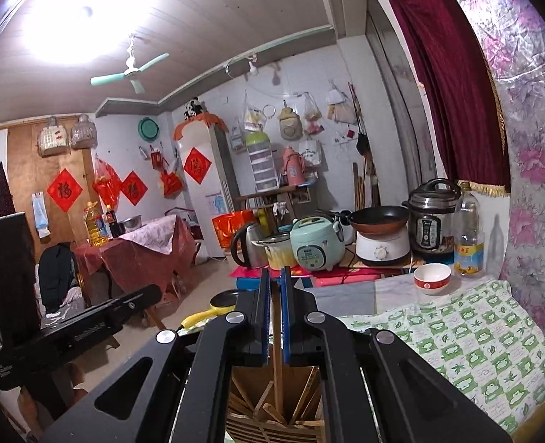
1. Any idea how far point (237, 145) is from point (228, 92)? Measure in feet. Leave out the unit.
2.4
2. Where along the depth axis is point (237, 145), counting from the camera? Measure in feet. Leave out the unit.
8.3
3. I'd like the distance from the camera to point (228, 92). Measure in feet. Leave out the unit.
7.9
4. So how far away from us is point (194, 231) in this picture? Measure in feet. Leave out the unit.
9.3
